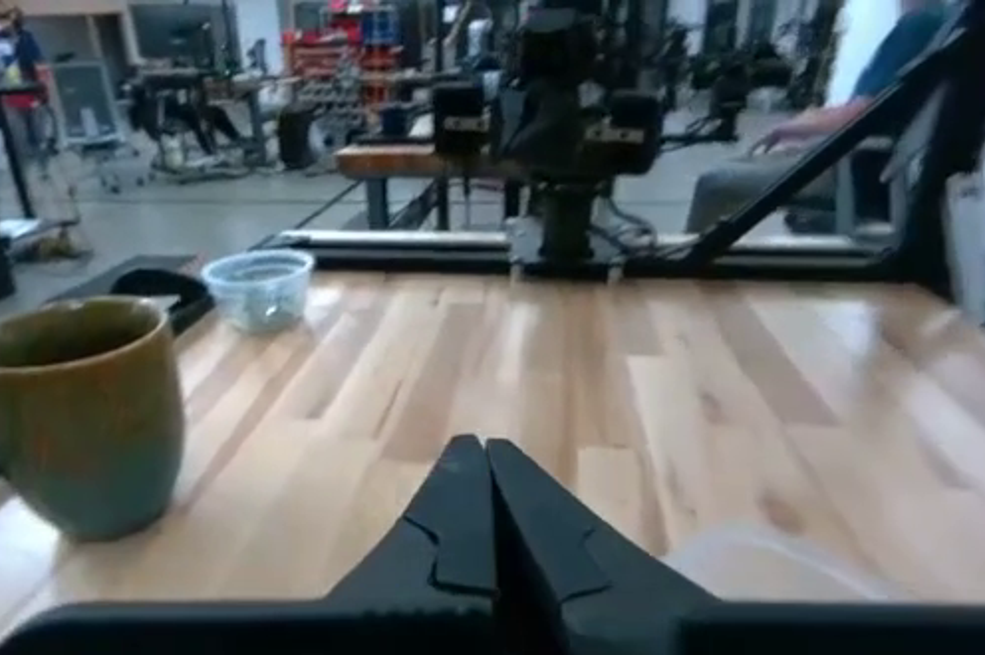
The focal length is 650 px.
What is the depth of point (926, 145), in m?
0.604
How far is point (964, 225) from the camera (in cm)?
59.3
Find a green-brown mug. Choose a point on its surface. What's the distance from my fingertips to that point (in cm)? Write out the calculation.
Where the fingertips would meet: at (491, 474), depth ≈ 11.0 cm
Green-brown mug: at (66, 368), depth ≈ 28.5 cm
Ahead = object depth - fingertip depth = 28.5 - 11.0 = 17.5 cm
Right of the fingertips ≈ -17.3 cm
Down from the fingertips ≈ -1.6 cm
Distance = sqrt(ahead^2 + right^2 + down^2) = sqrt(17.5^2 + (-17.3)^2 + (-1.6)^2) = 24.7 cm
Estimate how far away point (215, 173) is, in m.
4.955
